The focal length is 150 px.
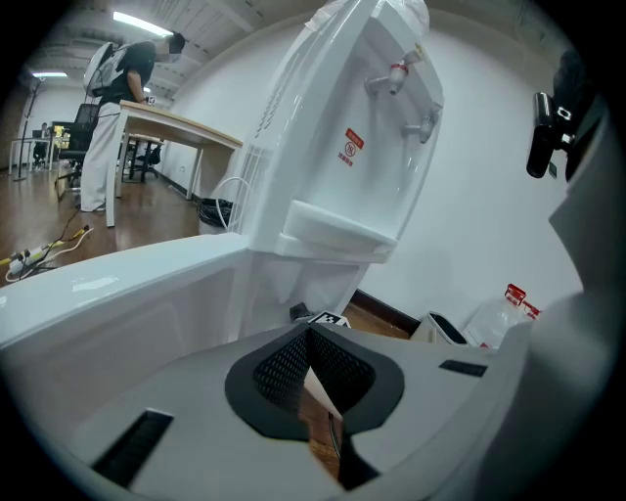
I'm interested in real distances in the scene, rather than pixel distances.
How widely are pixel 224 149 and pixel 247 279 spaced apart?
1551 millimetres

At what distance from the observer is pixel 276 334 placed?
87 millimetres

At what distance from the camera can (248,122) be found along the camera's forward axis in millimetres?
997

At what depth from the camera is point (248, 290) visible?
18.4 cm

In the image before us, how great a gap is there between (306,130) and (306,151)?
0.019 metres

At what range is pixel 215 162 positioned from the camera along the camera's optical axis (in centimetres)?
120.2

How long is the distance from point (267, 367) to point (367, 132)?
26.3 cm

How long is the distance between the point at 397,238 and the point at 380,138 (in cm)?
19.6

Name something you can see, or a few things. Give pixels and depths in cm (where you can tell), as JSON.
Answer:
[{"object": "dispenser", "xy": [342, 147], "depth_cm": 16.0}, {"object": "person", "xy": [112, 117]}, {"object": "table", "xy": [186, 129]}]

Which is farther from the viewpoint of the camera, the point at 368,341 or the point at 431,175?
the point at 431,175

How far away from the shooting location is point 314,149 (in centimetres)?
14.0

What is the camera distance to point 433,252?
0.629m

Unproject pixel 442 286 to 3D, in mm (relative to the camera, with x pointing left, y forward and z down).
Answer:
(-706, 621, 200)

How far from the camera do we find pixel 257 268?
0.180m

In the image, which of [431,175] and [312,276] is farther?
[431,175]

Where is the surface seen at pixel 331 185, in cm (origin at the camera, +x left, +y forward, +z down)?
(-2.6, 17.6, -8.0)

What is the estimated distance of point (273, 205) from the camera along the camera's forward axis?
0.130 metres

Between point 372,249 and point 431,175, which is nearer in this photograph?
point 372,249
